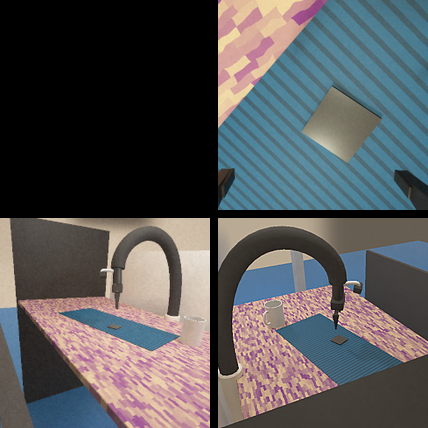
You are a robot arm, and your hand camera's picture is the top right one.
For a student exercise: find the displacement, in the gripper frame, from the fingertips to the tile. Use cm. Number only. Positive means right and down and forward.
=> [+2.9, -0.9, +8.5]
